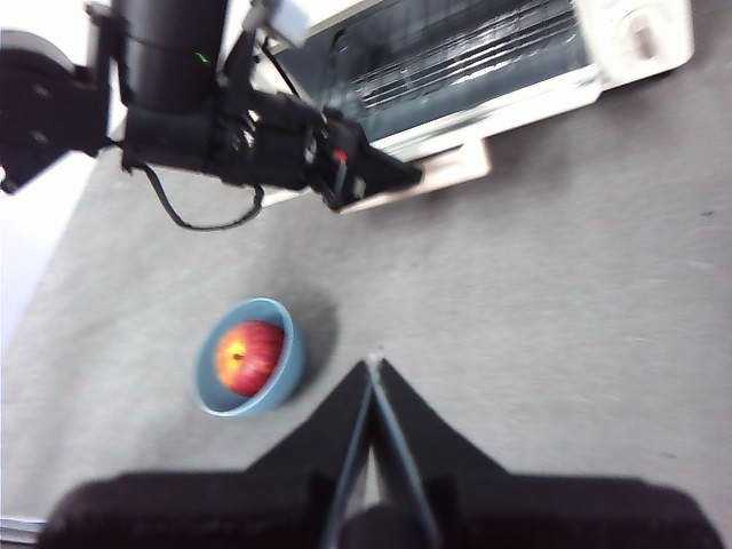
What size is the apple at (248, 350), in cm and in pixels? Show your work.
Physical span ≈ 6.9 cm
Edge pixels: (230, 388), (263, 321)
Span in pixels = sqrt((263 - 230)^2 + (388 - 321)^2) = 75 px
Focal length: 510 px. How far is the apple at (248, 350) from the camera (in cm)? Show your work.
Depth = focal length * physical span / span in pixels = 510 * 6.9 / 75 = 46.9 cm
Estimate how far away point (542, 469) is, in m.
0.371
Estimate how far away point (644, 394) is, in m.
0.361
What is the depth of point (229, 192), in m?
0.750
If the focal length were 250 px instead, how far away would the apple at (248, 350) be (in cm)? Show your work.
Depth = focal length * physical span / span in pixels = 250 * 6.9 / 75 = 23.0 cm
